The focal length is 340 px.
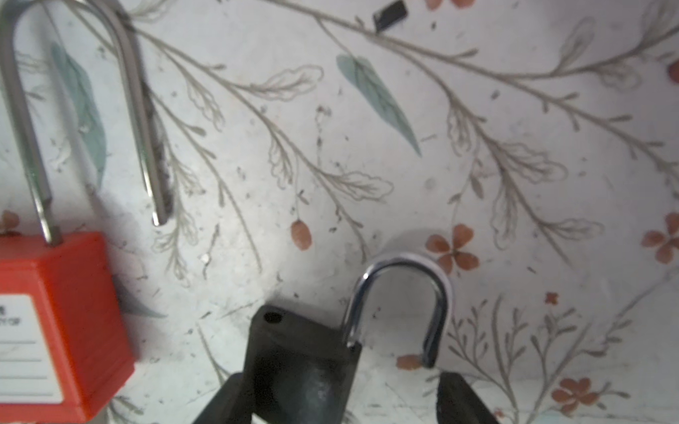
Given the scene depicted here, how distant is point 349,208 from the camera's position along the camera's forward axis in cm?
9.1

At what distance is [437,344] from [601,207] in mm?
56

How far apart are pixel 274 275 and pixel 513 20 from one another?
86 millimetres

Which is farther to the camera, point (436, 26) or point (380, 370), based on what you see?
point (380, 370)

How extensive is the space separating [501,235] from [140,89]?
0.101m

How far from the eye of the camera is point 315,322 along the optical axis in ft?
0.332

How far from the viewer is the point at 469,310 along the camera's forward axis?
0.097 m

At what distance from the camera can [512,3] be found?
7.3 centimetres

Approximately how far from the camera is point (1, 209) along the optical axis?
10.2 centimetres

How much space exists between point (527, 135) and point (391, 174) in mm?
34

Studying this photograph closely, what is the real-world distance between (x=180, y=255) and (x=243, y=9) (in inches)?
2.58

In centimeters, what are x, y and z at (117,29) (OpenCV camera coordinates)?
(-5.3, -4.1, 8.0)

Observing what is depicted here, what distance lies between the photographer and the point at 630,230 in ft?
0.280

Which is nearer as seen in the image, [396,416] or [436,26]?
[436,26]

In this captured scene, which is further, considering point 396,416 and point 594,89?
point 396,416

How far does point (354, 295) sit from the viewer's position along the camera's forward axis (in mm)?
97

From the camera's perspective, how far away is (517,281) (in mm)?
93

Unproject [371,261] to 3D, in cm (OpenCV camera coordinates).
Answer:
(0.9, 1.3, 9.5)

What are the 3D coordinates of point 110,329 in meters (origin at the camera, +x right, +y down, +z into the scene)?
(-0.067, 0.032, 0.101)

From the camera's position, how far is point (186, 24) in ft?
0.267

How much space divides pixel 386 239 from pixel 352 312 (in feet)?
0.074
